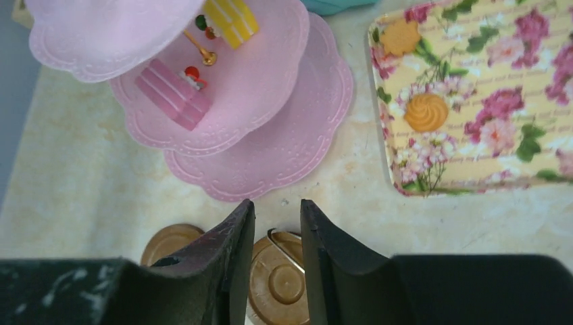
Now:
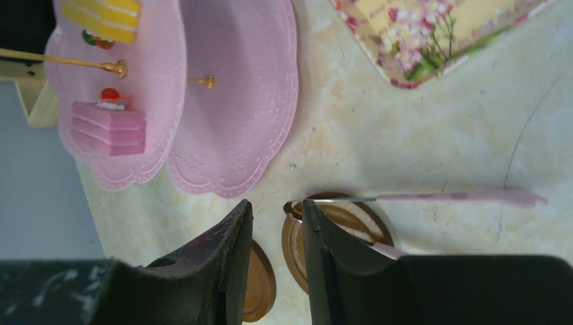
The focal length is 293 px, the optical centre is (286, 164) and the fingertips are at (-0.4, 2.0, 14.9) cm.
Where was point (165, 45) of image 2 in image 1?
[266, 70]
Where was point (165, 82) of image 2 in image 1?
[249, 93]
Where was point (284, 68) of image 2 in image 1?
[320, 130]
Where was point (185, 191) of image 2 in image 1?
[172, 172]
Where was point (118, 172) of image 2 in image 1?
[155, 133]
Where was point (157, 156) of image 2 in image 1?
[210, 142]
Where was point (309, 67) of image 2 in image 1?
[337, 140]
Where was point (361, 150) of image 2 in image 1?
[347, 217]
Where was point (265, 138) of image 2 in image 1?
[276, 170]
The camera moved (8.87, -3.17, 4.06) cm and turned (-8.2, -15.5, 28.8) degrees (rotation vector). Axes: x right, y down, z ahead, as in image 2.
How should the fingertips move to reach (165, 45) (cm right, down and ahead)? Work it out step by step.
Same point in image 1: (266, 70)
Lens distortion: small
Without the rotation = (266, 70) rotated by (8.2, 15.5, -28.8) degrees = (287, 26)
Parallax in x = 287 - 165 = 122 px
Pixels from centre = 287 - 286 = 1 px
Depth = (focal length * move right - pixels from centre * move ahead) / parallax = (293 * 8.87 - 1 * 4.06) / 122 = (2598.91 - 4.06) / 122 = 2594.85 / 122 = 21.3 cm
Right of the camera = (x - centre x) * depth / focal length = (165 - 286) * 21.3 / 293 = -8.8 cm
Down from the camera = (y - centre y) * depth / focal length = (45 - 164) * 21.3 / 293 = -8.7 cm
From the fingertips = (right, down, depth) - fingertips = (-8.8, -8.7, 21.3) - (-0.4, 2.0, 14.9) = (-8.4, -10.7, 6.4) cm
Would closing now pinch that exact spot? no
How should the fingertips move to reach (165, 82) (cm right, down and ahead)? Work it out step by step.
Same point in image 1: (249, 93)
Lens distortion: small
Without the rotation = (249, 93) rotated by (8.2, 15.5, -28.8) degrees = (284, 58)
Parallax in x = 284 - 165 = 119 px
Pixels from centre = 284 - 286 = -2 px
Depth = (focal length * move right - pixels from centre * move ahead) / parallax = (293 * 8.87 - (-2) * 4.06) / 119 = (2598.91 - (-8.12)) / 119 = 2607.03 / 119 = 21.9 cm
Right of the camera = (x - centre x) * depth / focal length = (165 - 286) * 21.9 / 293 = -9.0 cm
Down from the camera = (y - centre y) * depth / focal length = (82 - 164) * 21.9 / 293 = -6.1 cm
From the fingertips = (right, down, depth) - fingertips = (-9.0, -6.1, 21.9) - (-0.4, 2.0, 14.9) = (-8.6, -8.1, 7.0) cm
Would closing now pinch that exact spot? no
